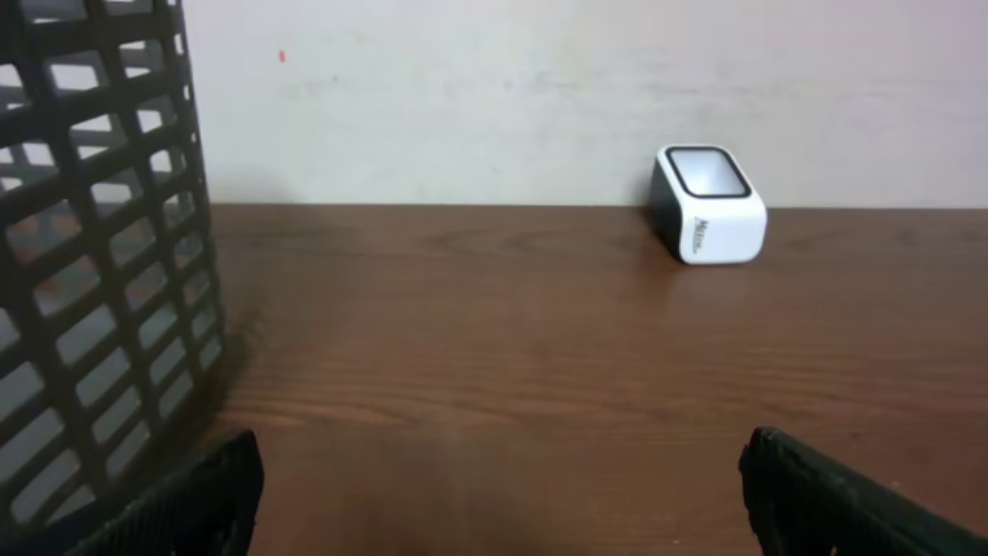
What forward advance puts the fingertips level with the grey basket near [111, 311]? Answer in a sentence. The approach-axis offset between the TCP and the grey basket near [111, 311] is 0.11m.
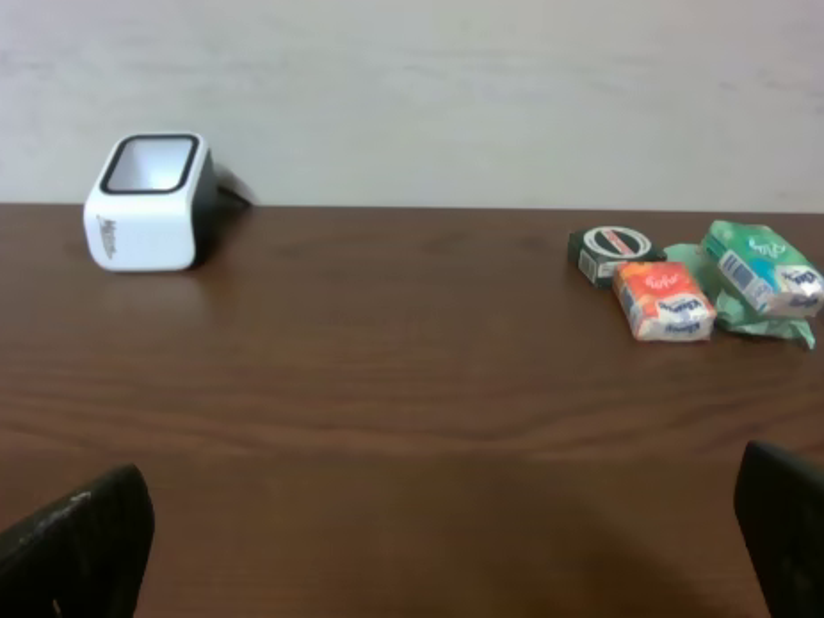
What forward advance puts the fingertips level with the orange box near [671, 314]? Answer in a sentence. The approach-axis offset between the TCP and the orange box near [671, 314] is 0.29m.
